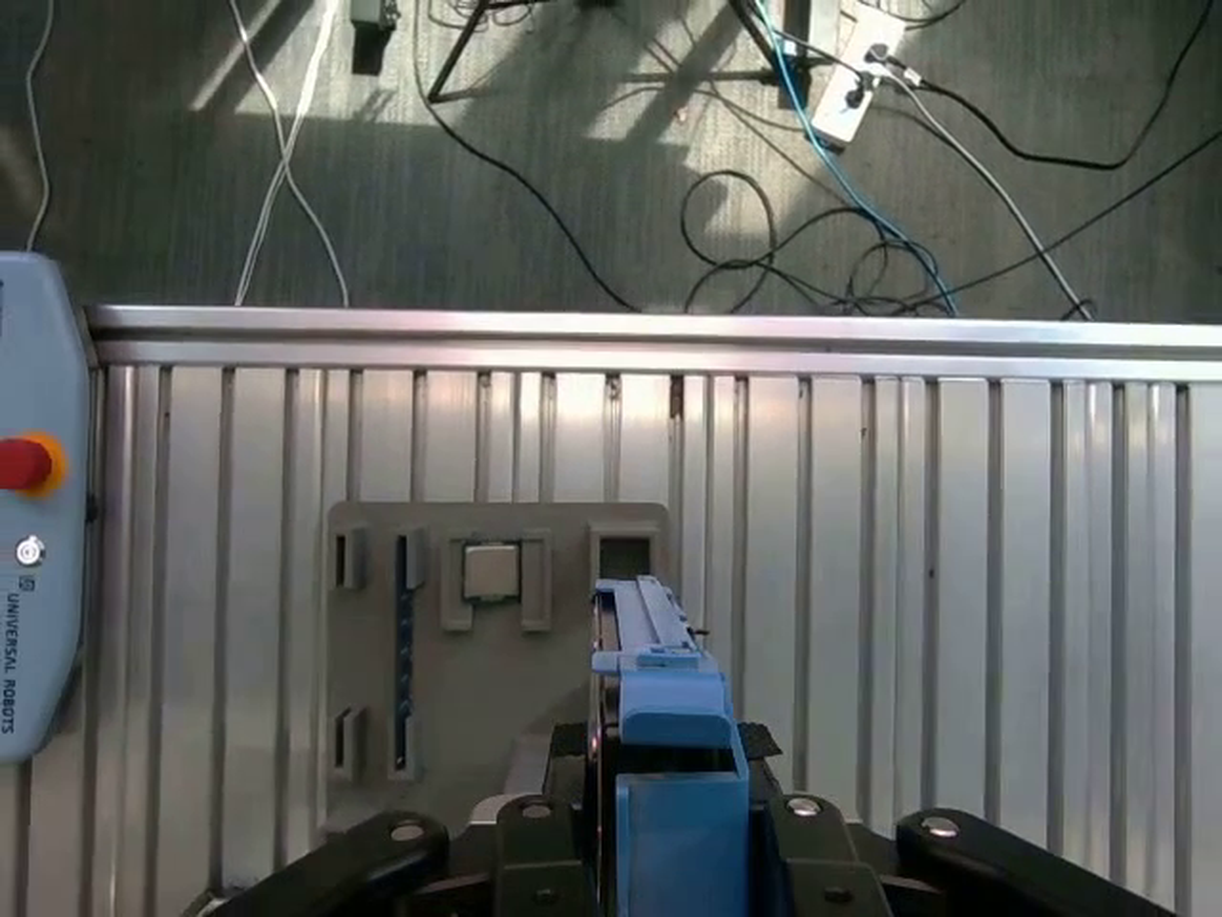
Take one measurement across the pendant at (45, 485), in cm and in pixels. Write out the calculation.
Real span ~ 28.1 cm
Opposite edges: (45, 258), (45, 740)
Span in pixels = 740 - 258 = 482 px
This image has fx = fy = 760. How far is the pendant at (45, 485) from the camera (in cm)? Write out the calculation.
Distance from the camera = focal length * real span / span in pixels = 760 * 28.1 / 482 = 44.3 cm
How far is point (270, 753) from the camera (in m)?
0.46
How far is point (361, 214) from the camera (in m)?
1.32
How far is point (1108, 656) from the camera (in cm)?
47.0
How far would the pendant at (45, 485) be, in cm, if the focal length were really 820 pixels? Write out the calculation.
Distance from the camera = focal length * real span / span in pixels = 820 * 28.1 / 482 = 47.8 cm
